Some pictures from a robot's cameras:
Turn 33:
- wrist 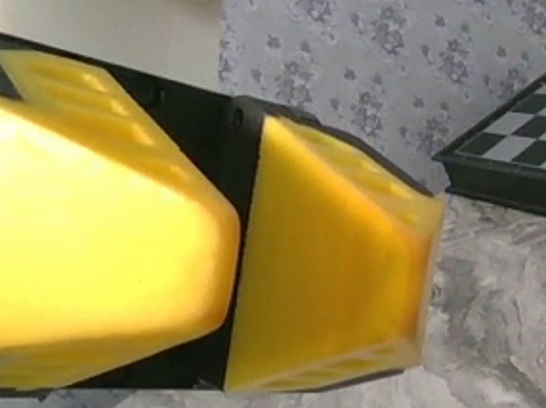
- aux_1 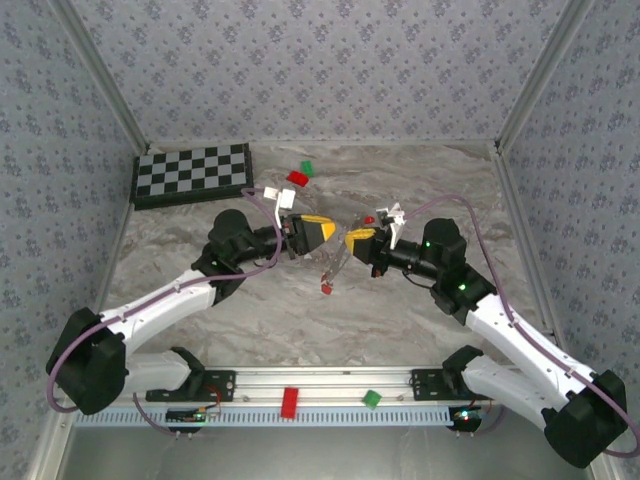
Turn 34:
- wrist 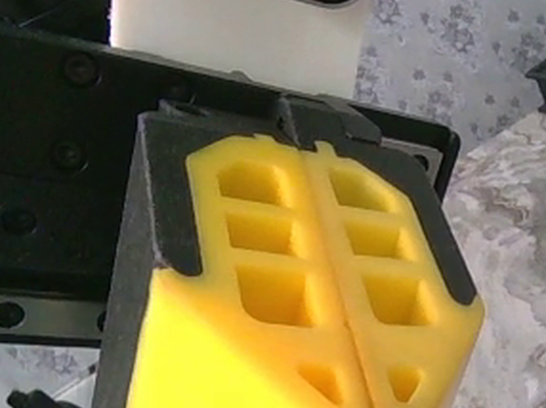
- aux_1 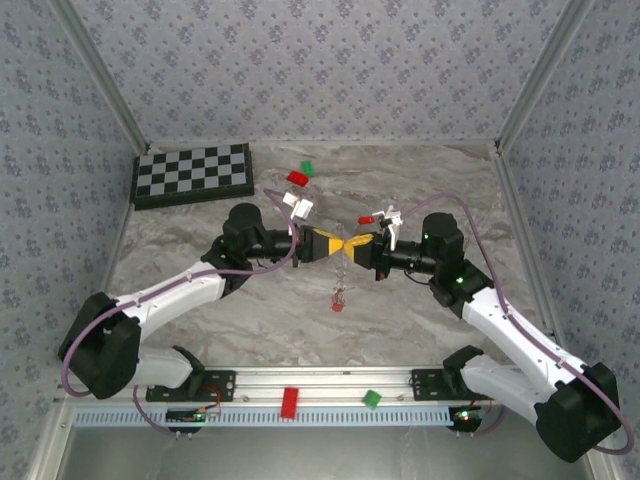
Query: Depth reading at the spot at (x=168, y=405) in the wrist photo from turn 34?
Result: about 9.6 cm
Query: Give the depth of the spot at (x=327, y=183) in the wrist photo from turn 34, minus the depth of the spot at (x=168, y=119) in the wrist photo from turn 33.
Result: -4.4 cm
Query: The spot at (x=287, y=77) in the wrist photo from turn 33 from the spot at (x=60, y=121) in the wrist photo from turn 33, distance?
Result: about 67.6 cm
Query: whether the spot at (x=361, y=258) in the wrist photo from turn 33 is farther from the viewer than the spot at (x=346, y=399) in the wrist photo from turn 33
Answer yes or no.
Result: no
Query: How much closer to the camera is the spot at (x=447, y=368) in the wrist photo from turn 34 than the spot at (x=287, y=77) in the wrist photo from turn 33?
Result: 66.5 cm
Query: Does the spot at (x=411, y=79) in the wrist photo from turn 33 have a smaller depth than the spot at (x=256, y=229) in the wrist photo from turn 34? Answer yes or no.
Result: no
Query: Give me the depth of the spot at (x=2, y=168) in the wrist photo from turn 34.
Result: about 14.2 cm
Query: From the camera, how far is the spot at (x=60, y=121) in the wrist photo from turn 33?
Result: about 10.0 cm
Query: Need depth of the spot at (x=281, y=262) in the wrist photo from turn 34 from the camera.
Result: about 10.5 cm
